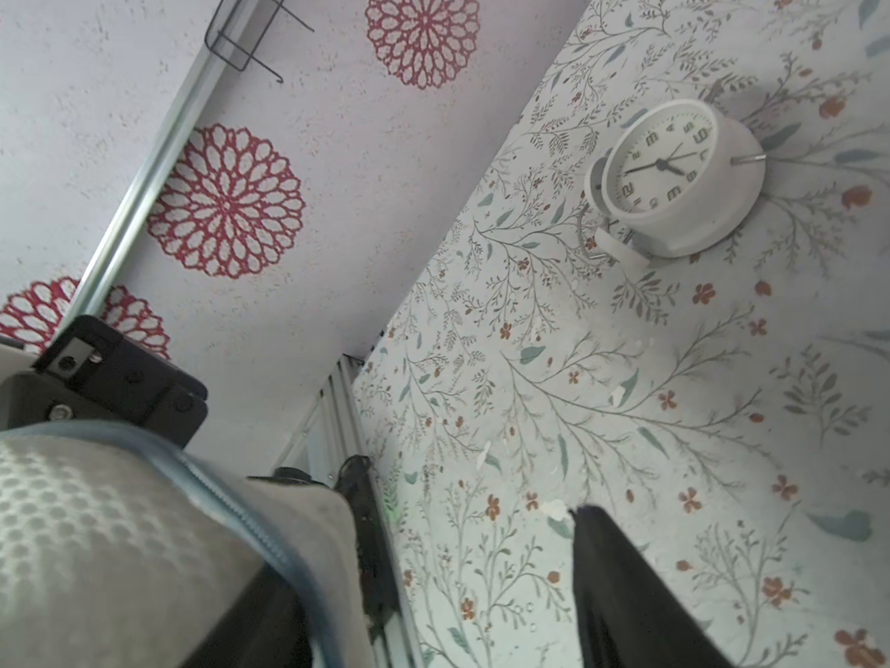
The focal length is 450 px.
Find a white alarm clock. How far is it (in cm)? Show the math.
Location: (673, 182)
Opposite edges: (627, 129), (715, 242)
Apparent size = sqrt((715 - 627)**2 + (242 - 129)**2) = 143 px
Actual size ~ 11.9 cm
Distance = focal length * actual size / apparent size = 450 * 11.9 / 143 = 37.4 cm
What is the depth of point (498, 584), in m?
0.379
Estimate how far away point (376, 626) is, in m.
0.460
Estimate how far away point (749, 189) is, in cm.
33.4
